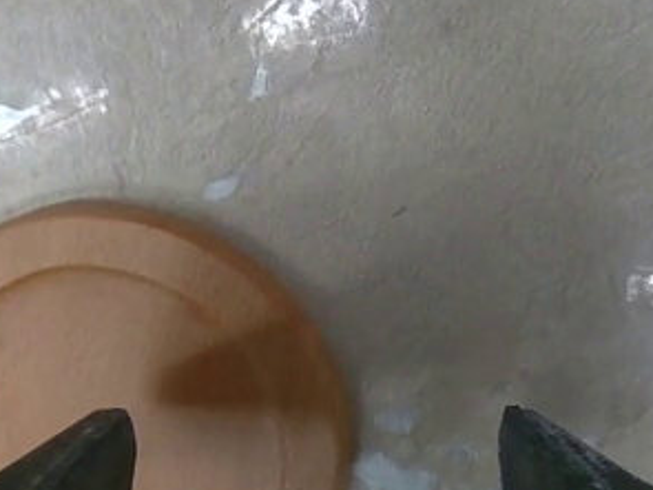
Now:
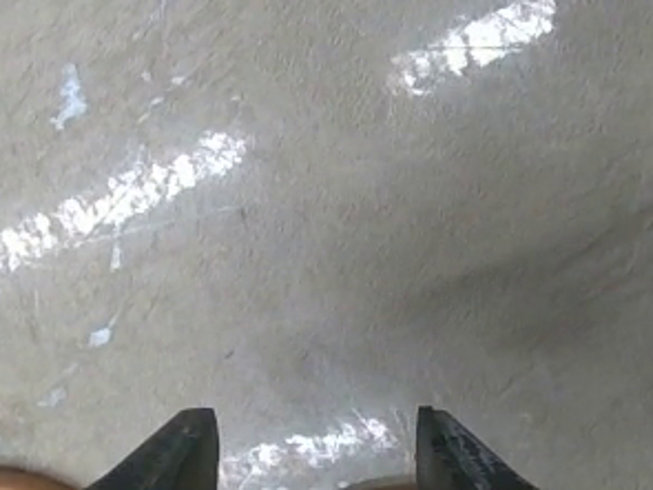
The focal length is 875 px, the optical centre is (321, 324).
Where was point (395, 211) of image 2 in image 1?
[651, 29]
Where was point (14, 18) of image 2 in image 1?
out of view
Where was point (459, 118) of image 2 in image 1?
out of view
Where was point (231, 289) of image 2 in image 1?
[416, 125]
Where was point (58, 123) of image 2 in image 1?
out of view
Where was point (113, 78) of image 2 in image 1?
out of view
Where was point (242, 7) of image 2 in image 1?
out of view
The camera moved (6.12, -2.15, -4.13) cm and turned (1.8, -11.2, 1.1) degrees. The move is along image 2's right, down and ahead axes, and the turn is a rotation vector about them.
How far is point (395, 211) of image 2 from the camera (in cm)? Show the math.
Same point in image 1: (651, 29)
Lens distortion: small
With the camera's turn undone = (651, 29) rotated by (-1.8, 11.2, -1.1) degrees = (854, 23)
Parallax in x = 854 - 395 = 459 px
Pixels from centre = 854 - 321 = 533 px
Depth = (focal length * move right - pixels from centre * move ahead) / parallax = (875 * 6.12 - 533 * (-4.13)) / 459 = (5355 - (-2201.29)) / 459 = 7556.29 / 459 = 16.5 cm
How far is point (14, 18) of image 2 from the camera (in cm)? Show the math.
Same point in image 1: out of view, so can't triangulate
Depth ~ 17.6 cm
